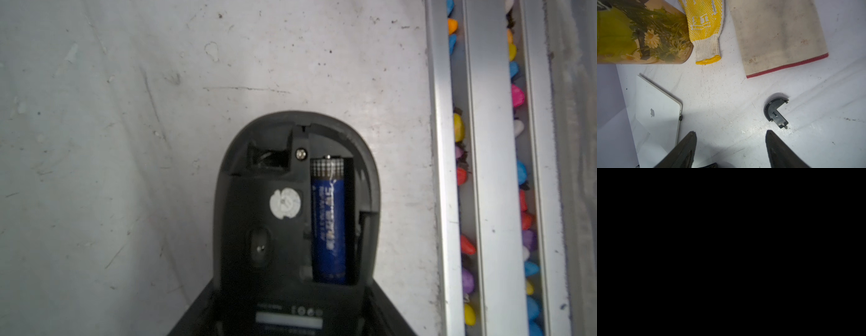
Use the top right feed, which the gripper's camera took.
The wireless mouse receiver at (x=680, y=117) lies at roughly 315 mm from the camera.
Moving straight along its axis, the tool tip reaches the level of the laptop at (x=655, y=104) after 232 mm.
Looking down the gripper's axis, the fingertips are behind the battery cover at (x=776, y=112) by 80 mm.
